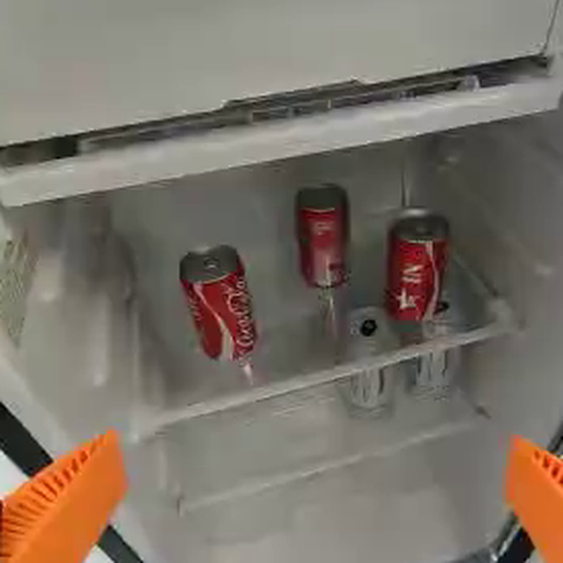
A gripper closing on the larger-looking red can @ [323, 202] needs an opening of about 2.1 inches.
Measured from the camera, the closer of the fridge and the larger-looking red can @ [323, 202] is the fridge.
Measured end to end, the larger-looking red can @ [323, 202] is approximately 4.4 inches.
